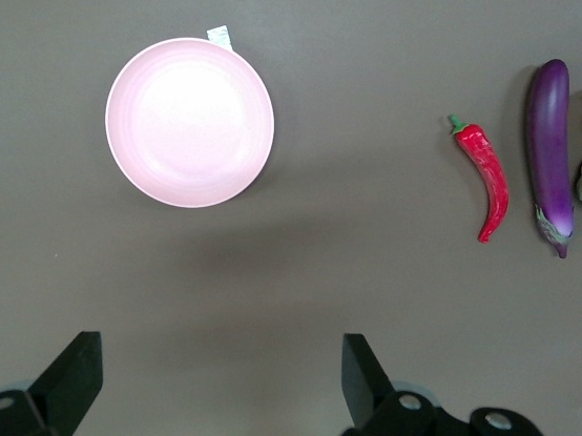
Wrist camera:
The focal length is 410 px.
To get to the small white tag, what vertical direction in the photo does the pink plate located at [190, 115] need to move in?
A. up B. down
=> A. up
Is the gripper located left or right of the pink plate located at [190, 115] in the camera view?
A. right B. left
=> A. right
Are my jaws positioned on the right of the small white tag?
A. No B. Yes
=> B. Yes
